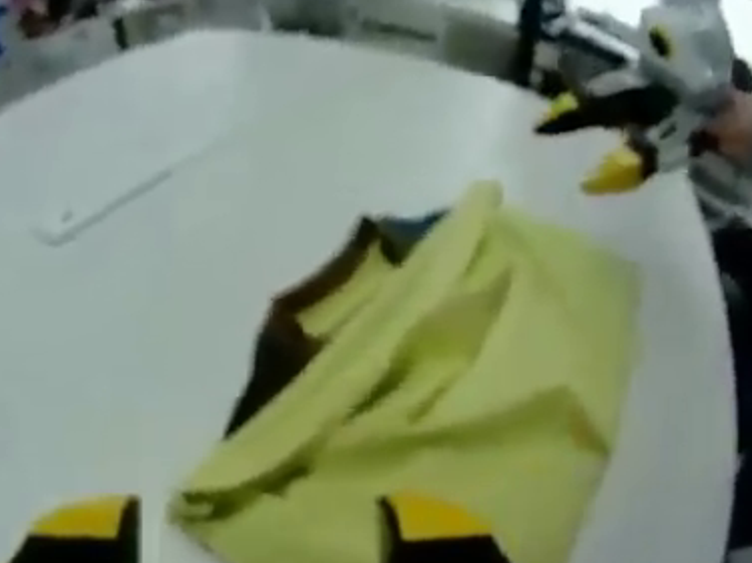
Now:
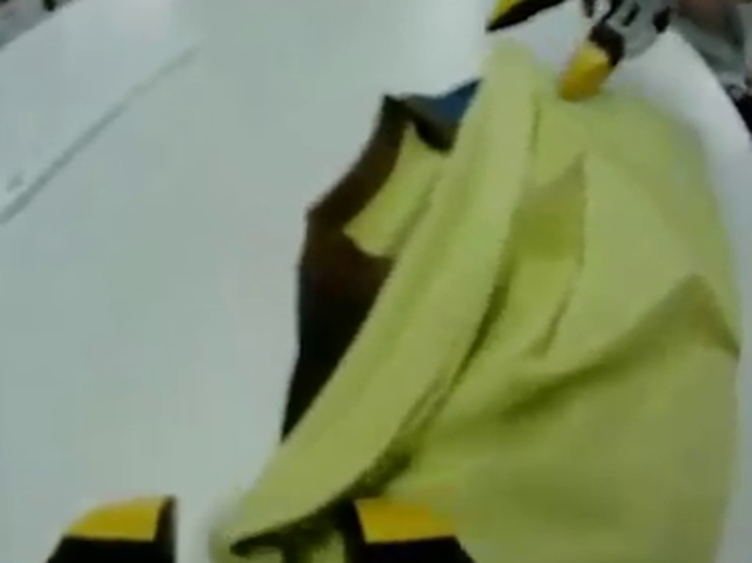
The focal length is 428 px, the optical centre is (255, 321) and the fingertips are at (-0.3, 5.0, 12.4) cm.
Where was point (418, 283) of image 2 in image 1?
[339, 360]
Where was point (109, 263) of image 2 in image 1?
[131, 301]
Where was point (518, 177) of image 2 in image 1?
[441, 293]
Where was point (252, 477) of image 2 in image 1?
[203, 456]
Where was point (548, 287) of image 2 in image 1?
[435, 376]
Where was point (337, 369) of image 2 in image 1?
[270, 403]
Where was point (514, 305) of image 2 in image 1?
[403, 385]
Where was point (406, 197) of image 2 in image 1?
[354, 297]
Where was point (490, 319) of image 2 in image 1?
[381, 392]
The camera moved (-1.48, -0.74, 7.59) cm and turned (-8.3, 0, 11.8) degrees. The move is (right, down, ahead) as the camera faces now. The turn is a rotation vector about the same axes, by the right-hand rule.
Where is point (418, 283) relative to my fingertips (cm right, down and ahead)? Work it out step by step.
In image 1: (339, 360)
Lens distortion: too large to triangulate
Depth ≈ 14.5 cm
Right of the camera ≈ 5.8 cm
Down from the camera ≈ -1.4 cm
Offset = (right, down, depth) - fingertips = (5.8, -1.4, 14.5) - (-0.3, 5.0, 12.4) = (6.1, -6.4, 2.1) cm
Would closing now pinch that exact spot? no
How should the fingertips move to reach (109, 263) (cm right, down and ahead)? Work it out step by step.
In image 1: (131, 301)
Lens distortion: too large to triangulate
Depth ≈ 21.1 cm
Right of the camera ≈ -7.6 cm
Down from the camera ≈ -3.0 cm
Offset = (right, down, depth) - fingertips = (-7.6, -3.0, 21.1) - (-0.3, 5.0, 12.4) = (-7.3, -8.0, 8.7) cm
Would closing now pinch that exact spot? no
